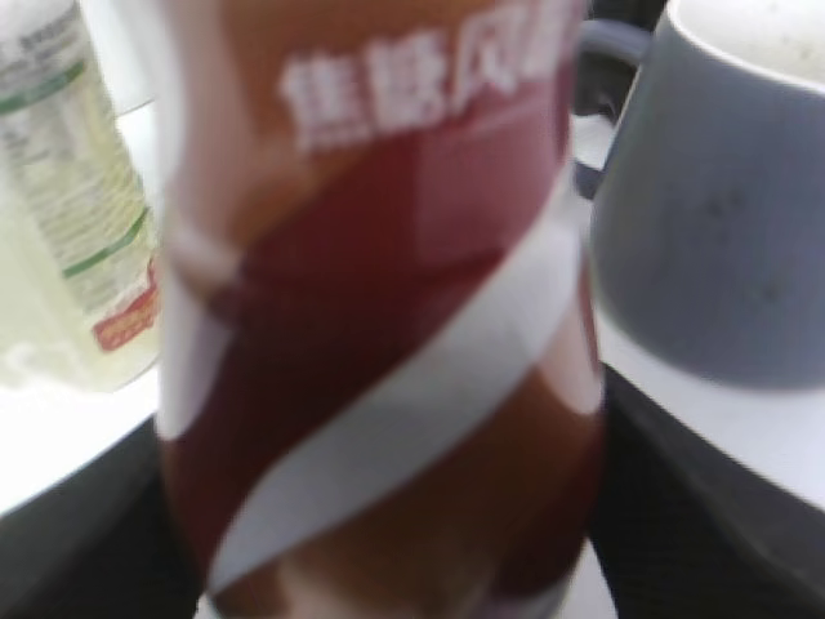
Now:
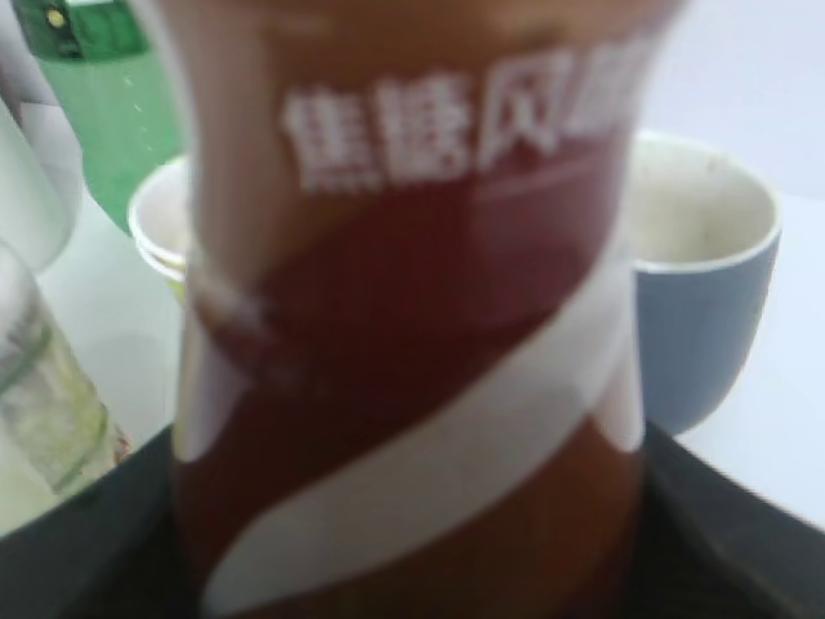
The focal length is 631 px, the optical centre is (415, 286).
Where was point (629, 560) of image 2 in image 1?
on the gripper
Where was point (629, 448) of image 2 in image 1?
on the gripper
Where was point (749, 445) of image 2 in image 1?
out of view
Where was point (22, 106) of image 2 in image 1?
out of view
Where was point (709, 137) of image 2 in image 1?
out of view
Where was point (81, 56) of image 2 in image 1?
out of view
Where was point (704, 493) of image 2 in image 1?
on the gripper
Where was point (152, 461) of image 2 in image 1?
on the gripper
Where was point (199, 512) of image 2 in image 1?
on the gripper
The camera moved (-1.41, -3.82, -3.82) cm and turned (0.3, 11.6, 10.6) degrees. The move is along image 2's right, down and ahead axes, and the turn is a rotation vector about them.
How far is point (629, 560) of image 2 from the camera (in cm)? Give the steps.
In image 1: it moves with the camera, so can't triangulate
Depth by eye ≈ 7.6 cm
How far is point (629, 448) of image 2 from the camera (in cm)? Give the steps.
In image 1: it moves with the camera, so can't triangulate
Depth by eye ≈ 8.8 cm
